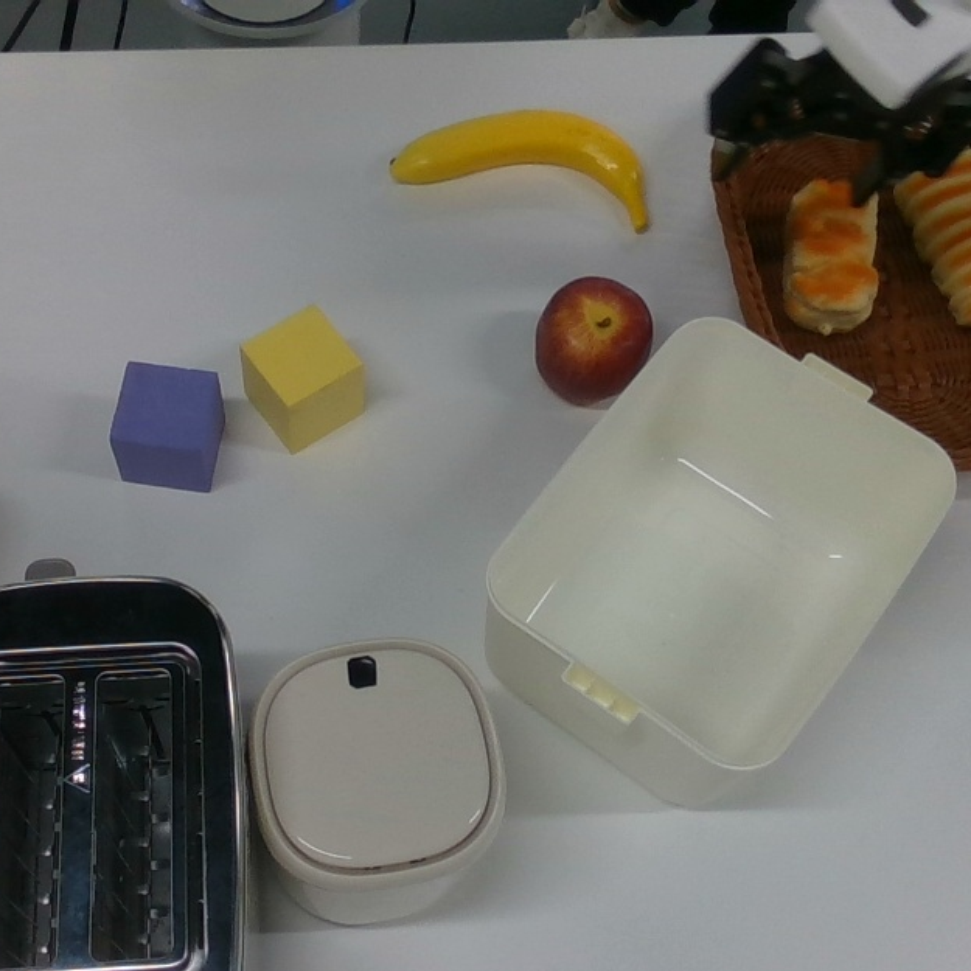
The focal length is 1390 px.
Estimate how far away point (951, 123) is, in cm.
79.1
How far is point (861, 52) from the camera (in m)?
0.66
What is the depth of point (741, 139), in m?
0.81
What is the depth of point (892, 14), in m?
0.66
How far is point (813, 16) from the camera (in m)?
0.67
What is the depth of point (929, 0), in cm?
65.8
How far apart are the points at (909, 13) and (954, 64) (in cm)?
3.7
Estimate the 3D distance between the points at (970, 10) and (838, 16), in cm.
6.1
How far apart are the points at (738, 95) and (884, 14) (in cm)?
12.5
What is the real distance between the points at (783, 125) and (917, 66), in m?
0.14
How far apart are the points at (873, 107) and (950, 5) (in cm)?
8.7
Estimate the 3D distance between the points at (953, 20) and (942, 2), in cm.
1.0
